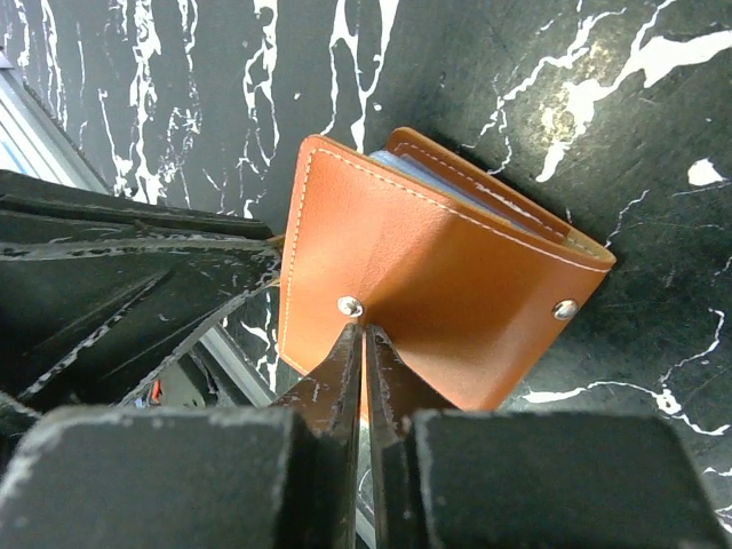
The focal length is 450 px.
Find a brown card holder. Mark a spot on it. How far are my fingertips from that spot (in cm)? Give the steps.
Where the fingertips would meet: at (365, 337), depth ≈ 14.9 cm
Brown card holder: at (474, 286), depth ≈ 11.8 cm
Ahead = object depth − fingertip depth = 11.8 − 14.9 = -3.1 cm
Right of the fingertips ≈ 2.9 cm
Down from the fingertips ≈ -1.7 cm
Straight-line distance = √(ahead² + right² + down²) = √((-3.1)² + 2.9² + (-1.7)²) = 4.6 cm
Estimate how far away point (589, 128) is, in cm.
10.8
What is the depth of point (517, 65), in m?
0.11
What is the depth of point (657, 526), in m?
0.03
